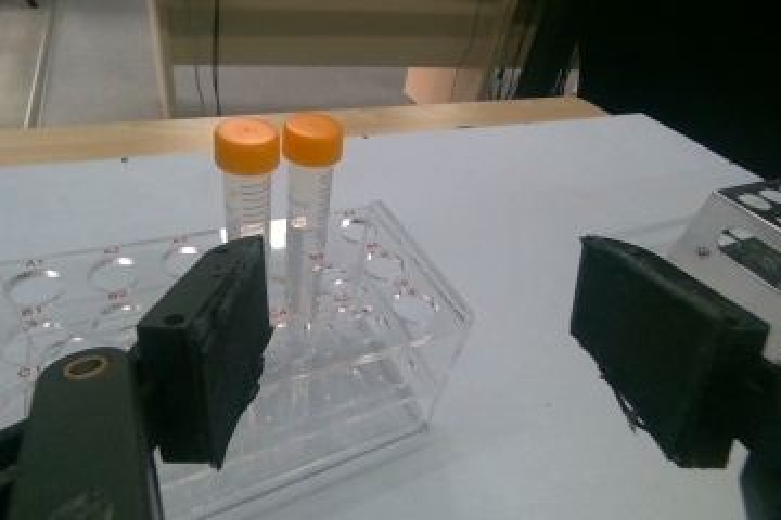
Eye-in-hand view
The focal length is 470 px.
If the camera had to face the orange-capped tube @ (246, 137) squarely, which way would it rotate, right or left?
Answer:
left
Which direction of camera yaw, right or left, would bring the orange-capped tube closer to the middle of the image?
Answer:
left
